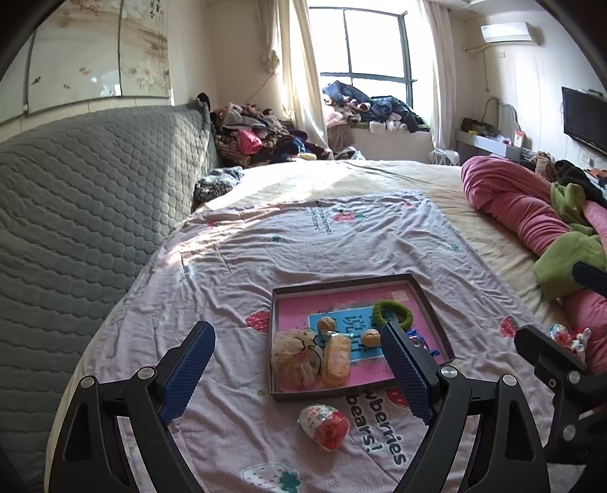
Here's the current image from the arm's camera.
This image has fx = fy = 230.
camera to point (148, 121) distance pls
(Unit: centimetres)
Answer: 77.7
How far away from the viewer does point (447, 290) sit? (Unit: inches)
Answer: 18.2
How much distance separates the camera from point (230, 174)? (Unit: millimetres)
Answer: 1321
